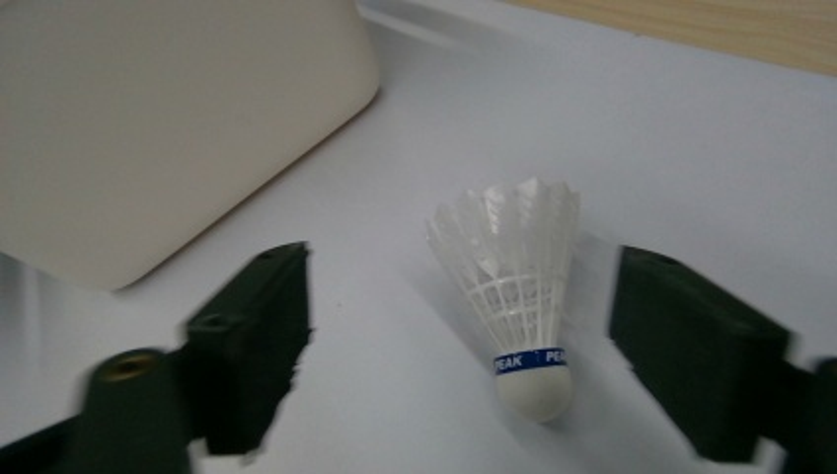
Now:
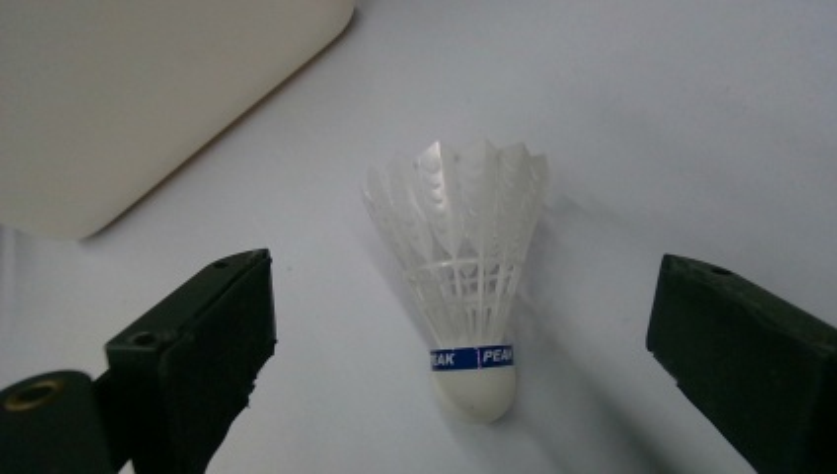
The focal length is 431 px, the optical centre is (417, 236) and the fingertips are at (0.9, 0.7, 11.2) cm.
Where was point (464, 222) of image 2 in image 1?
[525, 244]
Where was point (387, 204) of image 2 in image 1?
[457, 233]
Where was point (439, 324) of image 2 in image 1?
[502, 334]
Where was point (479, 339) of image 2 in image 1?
[540, 343]
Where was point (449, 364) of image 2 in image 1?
[516, 365]
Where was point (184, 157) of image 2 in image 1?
[225, 210]
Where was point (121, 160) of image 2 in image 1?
[170, 212]
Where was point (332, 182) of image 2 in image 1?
[373, 229]
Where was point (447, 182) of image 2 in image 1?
[509, 212]
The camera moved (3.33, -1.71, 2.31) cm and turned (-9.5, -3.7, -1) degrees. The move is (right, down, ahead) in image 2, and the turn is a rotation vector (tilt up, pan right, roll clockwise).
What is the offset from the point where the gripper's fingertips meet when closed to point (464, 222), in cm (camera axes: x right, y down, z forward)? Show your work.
In image 1: (525, 244)
Lens distortion: small
Without the rotation = (525, 244) rotated by (9.5, 3.7, 1) degrees = (557, 174)
Shift in x = 557 - 464 = 93 px
Pixels from centre = 557 - 417 = 140 px
Depth = (focal length * move right - pixels from centre * move ahead) / shift = (431 * 3.33 - 140 * 2.31) / 93 = (1435.23 - 323.4) / 93 = 1111.83 / 93 = 12.0 cm
Right of the camera = (x - centre x) * depth / focal length = (464 - 417) * 12.0 / 431 = 1.3 cm
Down from the camera = (y - centre y) * depth / focal length = (222 - 236) * 12.0 / 431 = -0.4 cm
Offset = (right, down, depth) - fingertips = (1.3, -0.4, 12.0) - (0.9, 0.7, 11.2) = (0.4, -1.1, 0.8) cm
Between the fingers? maybe
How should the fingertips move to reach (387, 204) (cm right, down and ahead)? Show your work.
In image 1: (457, 233)
Lens distortion: small
Without the rotation = (457, 233) rotated by (9.5, 3.7, 1) degrees = (487, 161)
Shift in x = 487 - 387 = 100 px
Pixels from centre = 487 - 417 = 70 px
Depth = (focal length * move right - pixels from centre * move ahead) / shift = (431 * 3.33 - 70 * 2.31) / 100 = (1435.23 - 161.7) / 100 = 1273.53 / 100 = 12.7 cm
Right of the camera = (x - centre x) * depth / focal length = (387 - 417) * 12.7 / 431 = -0.9 cm
Down from the camera = (y - centre y) * depth / focal length = (204 - 236) * 12.7 / 431 = -0.9 cm
Offset = (right, down, depth) - fingertips = (-0.9, -0.9, 12.7) - (0.9, 0.7, 11.2) = (-1.8, -1.6, 1.5) cm
Between the fingers? no
